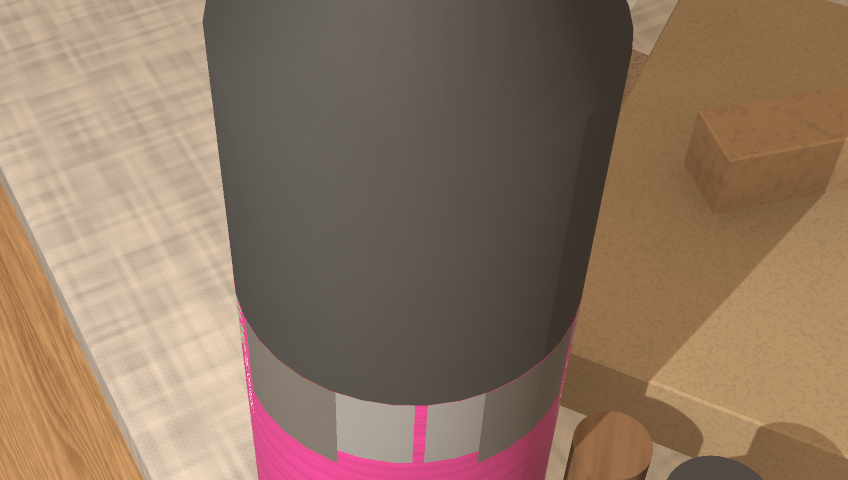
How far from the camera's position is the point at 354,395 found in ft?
0.937

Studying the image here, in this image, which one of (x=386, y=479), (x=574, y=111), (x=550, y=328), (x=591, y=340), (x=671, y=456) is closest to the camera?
(x=574, y=111)

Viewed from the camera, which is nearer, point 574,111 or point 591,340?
point 574,111

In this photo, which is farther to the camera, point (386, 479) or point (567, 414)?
point (567, 414)

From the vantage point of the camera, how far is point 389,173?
23.0cm

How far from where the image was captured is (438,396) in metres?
0.284

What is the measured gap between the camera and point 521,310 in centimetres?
27.1

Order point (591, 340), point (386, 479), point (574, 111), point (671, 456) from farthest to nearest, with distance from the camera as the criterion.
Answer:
point (671, 456) → point (591, 340) → point (386, 479) → point (574, 111)

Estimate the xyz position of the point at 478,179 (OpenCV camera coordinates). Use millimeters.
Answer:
(10, -11, 232)

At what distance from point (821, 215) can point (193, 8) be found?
33.2cm

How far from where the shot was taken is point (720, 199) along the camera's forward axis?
1.417 feet

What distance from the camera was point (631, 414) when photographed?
405 millimetres

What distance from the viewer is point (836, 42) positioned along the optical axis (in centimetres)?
50.4

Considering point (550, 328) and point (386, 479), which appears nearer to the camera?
point (550, 328)

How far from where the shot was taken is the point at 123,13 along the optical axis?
619 mm

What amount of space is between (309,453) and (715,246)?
7.07 inches

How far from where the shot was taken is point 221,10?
0.243 meters

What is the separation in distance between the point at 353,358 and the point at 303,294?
0.78 inches

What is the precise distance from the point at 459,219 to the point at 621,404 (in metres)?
0.183

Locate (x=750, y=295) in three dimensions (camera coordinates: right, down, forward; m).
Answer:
(0.108, 0.018, 0.414)

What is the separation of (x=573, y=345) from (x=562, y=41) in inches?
7.23

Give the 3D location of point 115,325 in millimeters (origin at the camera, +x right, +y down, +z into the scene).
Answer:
(-121, 34, 491)

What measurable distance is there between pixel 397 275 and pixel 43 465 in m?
1.005
